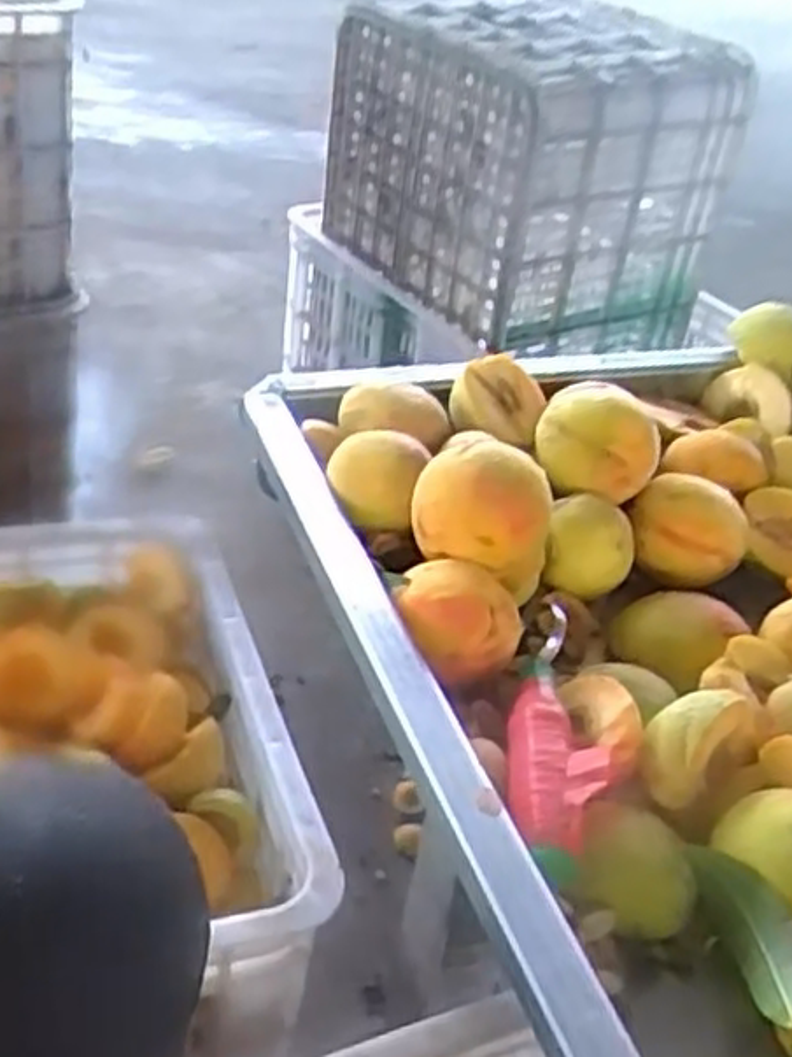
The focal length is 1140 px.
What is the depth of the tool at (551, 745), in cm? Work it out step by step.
Edge pixels: (552, 602), (565, 883)
Real span parallel to the image plane ≈ 11.2 cm
Span in the image = sqrt((565 - 552)^2 + (883 - 602)^2) = 281 px
Distance from the camera = focal length * real span / span in the image = 1140 * 11.2 / 281 = 45.4 cm
